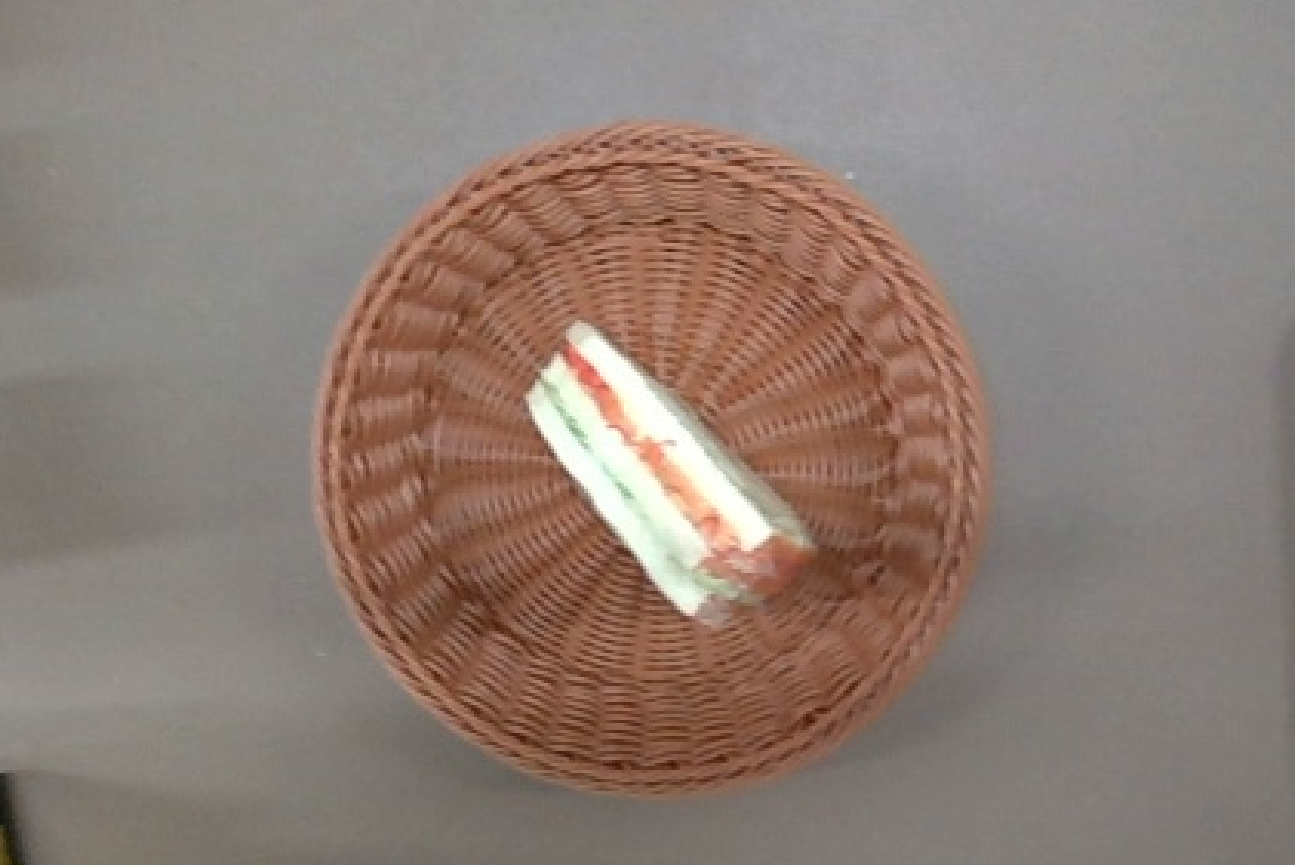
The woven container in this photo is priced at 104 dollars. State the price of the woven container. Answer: The woven container is priced at 104 dollars.
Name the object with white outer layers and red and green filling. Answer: It is a sandwich.
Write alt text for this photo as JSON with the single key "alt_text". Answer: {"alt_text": "A sandwich lying in a round brown wicker basket on a grey surface, seen from above."}
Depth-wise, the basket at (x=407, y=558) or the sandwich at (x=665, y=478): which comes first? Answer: The sandwich.
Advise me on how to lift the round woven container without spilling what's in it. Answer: Hold it by opposite sides of its rim and keep it level as you lift it.
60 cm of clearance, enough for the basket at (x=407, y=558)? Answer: Yes.
